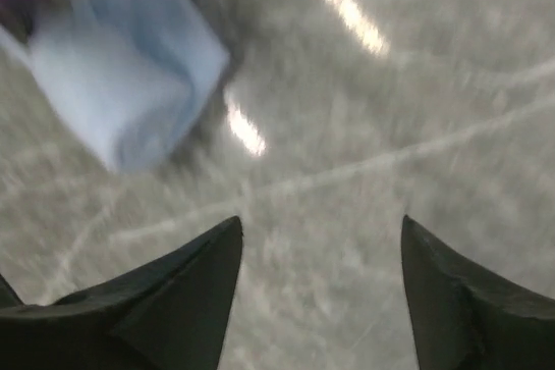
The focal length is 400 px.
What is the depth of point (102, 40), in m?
0.250
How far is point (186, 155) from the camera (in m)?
0.289
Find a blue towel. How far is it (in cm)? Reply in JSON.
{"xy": [129, 65], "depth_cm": 24.6}
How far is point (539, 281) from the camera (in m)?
0.260
